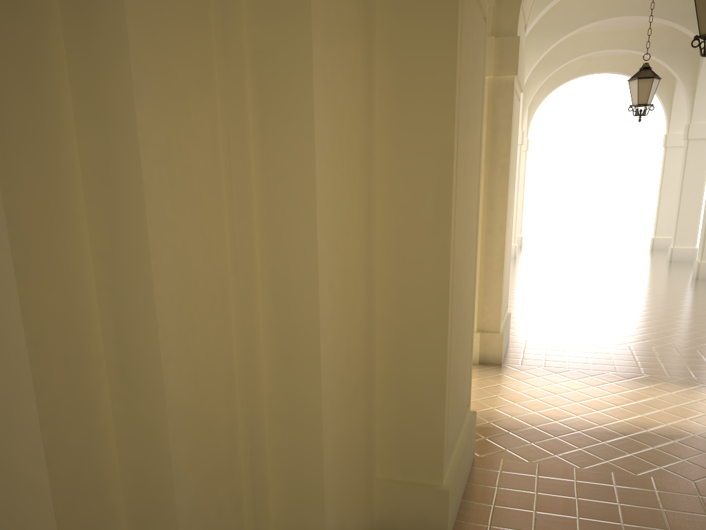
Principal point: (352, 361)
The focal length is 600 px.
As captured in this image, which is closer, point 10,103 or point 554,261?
point 10,103

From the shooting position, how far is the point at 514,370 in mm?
7885

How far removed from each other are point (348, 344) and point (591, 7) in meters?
15.0

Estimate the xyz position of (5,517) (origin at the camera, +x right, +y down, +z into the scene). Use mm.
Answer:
(-1279, 576, 2224)

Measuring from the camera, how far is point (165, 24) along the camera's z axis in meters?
2.12

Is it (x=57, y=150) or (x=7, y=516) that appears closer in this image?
(x=57, y=150)

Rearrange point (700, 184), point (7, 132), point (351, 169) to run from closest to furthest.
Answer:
point (7, 132) < point (351, 169) < point (700, 184)

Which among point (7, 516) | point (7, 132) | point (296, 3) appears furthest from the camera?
point (296, 3)

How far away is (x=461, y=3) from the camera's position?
3.27m

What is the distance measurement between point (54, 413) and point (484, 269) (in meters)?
6.60

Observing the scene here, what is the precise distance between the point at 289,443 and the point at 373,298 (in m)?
1.11

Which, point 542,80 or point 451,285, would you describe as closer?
point 451,285

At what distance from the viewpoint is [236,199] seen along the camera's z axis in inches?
103

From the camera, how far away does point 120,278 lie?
2.21m

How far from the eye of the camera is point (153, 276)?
217 centimetres

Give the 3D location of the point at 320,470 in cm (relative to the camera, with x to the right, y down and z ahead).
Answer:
(-17, 55, 306)

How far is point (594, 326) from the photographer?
10.3 m

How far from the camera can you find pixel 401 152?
3.49 metres

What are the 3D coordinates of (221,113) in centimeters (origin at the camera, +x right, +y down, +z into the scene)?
(-54, -103, 250)

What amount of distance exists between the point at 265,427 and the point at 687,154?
62.8 ft

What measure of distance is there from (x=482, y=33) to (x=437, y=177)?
4.74 ft

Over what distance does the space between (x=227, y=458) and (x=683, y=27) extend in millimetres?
16129

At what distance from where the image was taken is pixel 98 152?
6.87 ft
